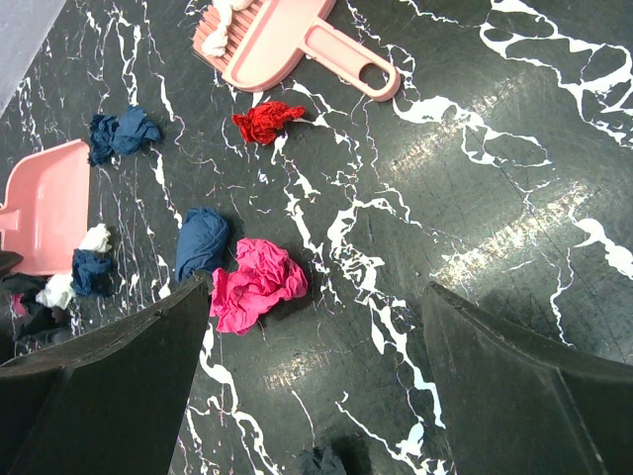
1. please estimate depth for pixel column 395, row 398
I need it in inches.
The depth is 8.1 in.
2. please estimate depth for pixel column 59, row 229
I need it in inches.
The depth is 16.8 in.
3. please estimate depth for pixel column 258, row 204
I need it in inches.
The depth is 10.7 in.
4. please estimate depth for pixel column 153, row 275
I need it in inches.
The depth is 13.1 in.
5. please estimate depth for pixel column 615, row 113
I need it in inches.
The depth is 6.4 in.
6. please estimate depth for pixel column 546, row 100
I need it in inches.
The depth is 7.0 in.
